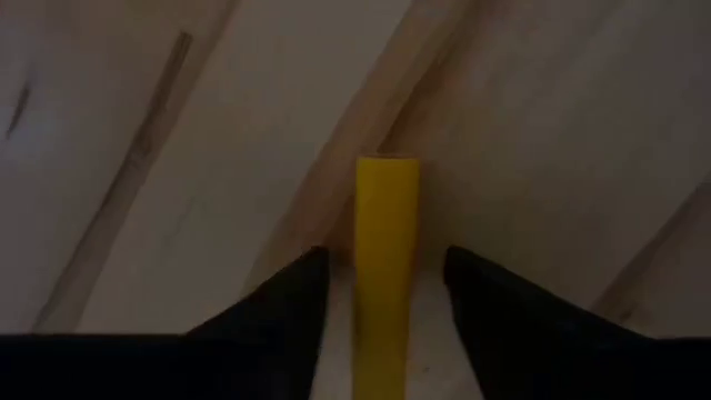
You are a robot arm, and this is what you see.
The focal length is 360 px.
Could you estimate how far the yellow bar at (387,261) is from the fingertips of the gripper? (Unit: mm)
~27 mm.
